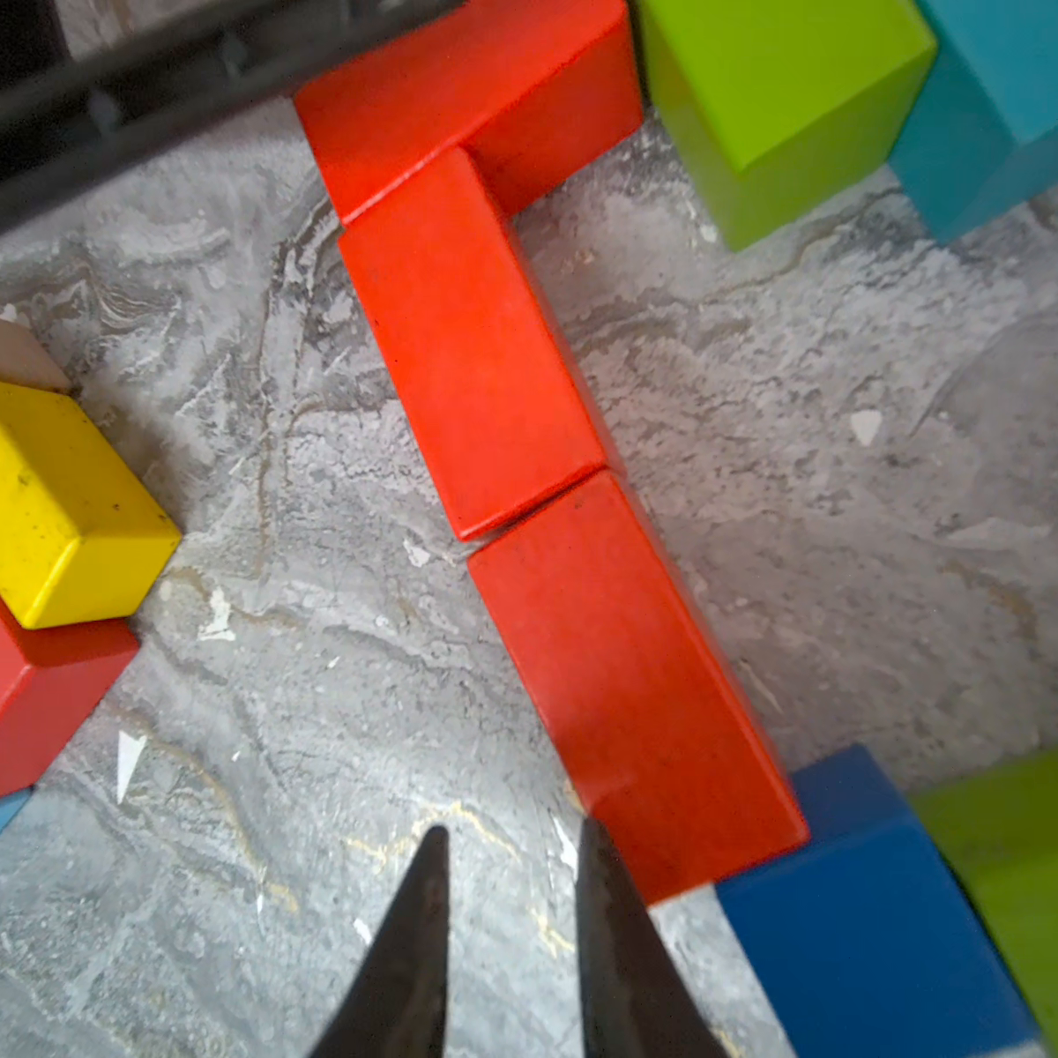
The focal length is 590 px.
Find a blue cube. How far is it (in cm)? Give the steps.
Position in the image: (880, 972)
Edges: (764, 989), (956, 883)
Apparent size = √((956 - 764)² + (989 - 883)²) = 219 px
True size ≈ 3.1 cm
Distance from the camera = focal length · true size / apparent size = 590 · 3.1 / 219 = 8.4 cm
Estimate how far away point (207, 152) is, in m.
0.16
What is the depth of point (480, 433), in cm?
10.2
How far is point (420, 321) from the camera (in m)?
0.11
